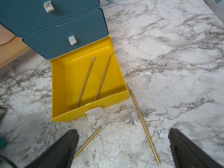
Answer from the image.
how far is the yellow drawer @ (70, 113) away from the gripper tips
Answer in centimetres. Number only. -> 17.1
